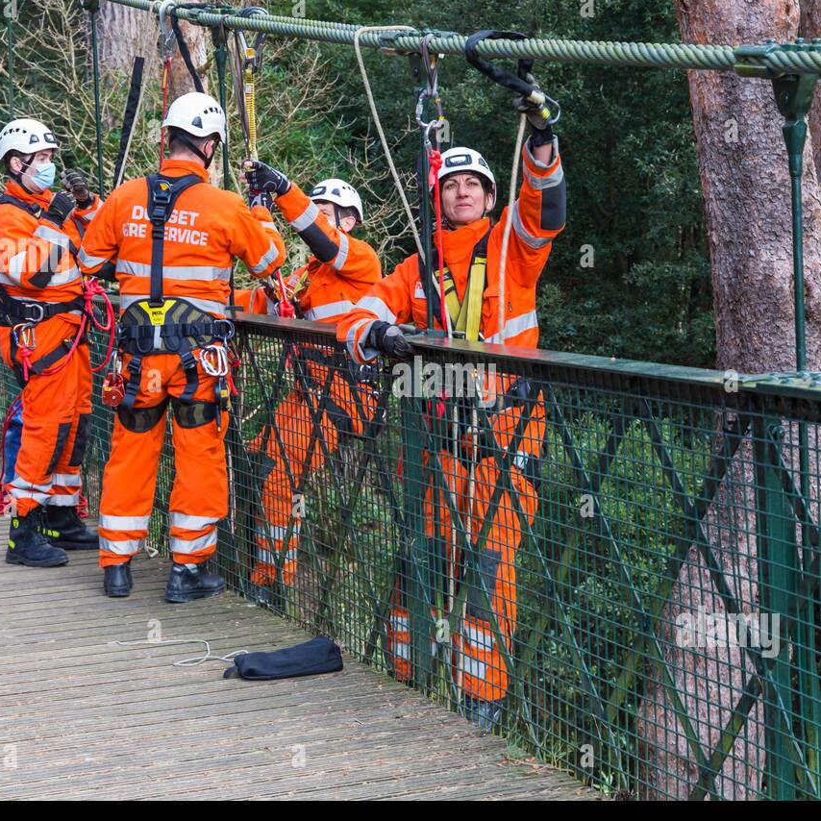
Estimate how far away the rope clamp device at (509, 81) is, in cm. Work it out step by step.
Endpoints: (470, 35), (558, 119)
Real size ≈ 35.7 cm
Size in pixels = sqrt((558 - 470)^2 + (119 - 35)^2) = 122 px
Focal length ≈ 1470 px
Distance from the camera = focal length * real size / size in pixels = 1470 * 35.7 / 122 = 430.2 cm
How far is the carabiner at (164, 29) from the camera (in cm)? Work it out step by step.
Endpoints: (163, 0), (171, 60)
Real size ≈ 27.7 cm
Size in pixels = sqrt((171 - 163)^2 + (60 - 0)^2) = 61 px
Distance from the camera = focal length * real size / size in pixels = 1470 * 27.7 / 61 = 667.5 cm
